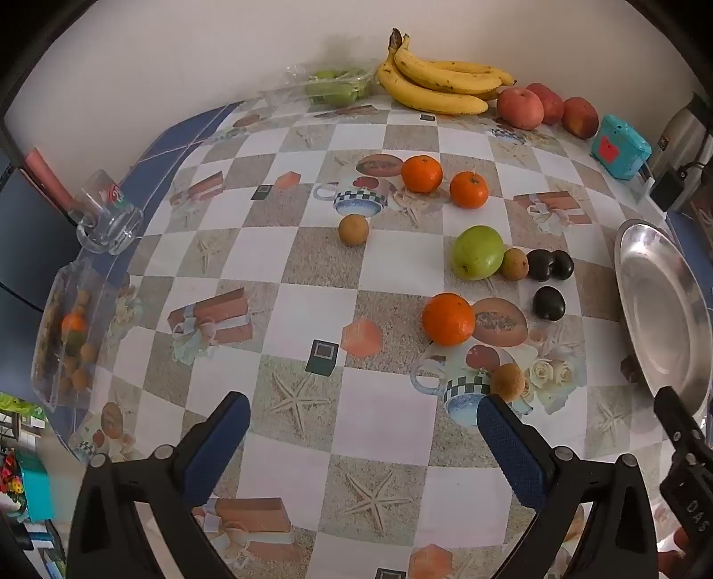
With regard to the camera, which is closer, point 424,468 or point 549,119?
point 424,468

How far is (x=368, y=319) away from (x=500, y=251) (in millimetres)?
113

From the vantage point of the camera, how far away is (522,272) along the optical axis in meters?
0.188

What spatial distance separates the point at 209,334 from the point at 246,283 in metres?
0.057

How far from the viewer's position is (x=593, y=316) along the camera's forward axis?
0.182m

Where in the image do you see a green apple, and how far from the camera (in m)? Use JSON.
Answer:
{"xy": [478, 252], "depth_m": 0.180}

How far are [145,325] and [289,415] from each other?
0.633 ft

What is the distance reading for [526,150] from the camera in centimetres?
26.4

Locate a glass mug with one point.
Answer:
(109, 218)

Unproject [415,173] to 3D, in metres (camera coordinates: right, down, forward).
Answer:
(0.050, -0.129, 0.225)

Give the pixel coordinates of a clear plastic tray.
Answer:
(67, 330)

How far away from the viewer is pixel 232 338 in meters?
0.210

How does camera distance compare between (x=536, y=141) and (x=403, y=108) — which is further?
(x=403, y=108)

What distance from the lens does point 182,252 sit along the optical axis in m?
0.257

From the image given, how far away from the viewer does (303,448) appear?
0.569 ft

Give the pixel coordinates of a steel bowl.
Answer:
[660,307]

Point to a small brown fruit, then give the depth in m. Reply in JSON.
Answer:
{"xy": [353, 230], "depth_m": 0.213}

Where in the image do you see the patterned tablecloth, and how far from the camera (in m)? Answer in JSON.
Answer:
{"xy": [312, 290], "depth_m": 0.219}

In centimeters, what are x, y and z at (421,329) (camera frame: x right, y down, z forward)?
(4.5, 1.2, 19.8)

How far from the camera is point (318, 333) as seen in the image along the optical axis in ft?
0.671

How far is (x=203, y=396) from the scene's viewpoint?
0.637ft

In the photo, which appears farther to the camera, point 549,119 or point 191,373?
point 549,119

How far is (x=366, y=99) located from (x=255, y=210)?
0.905 ft
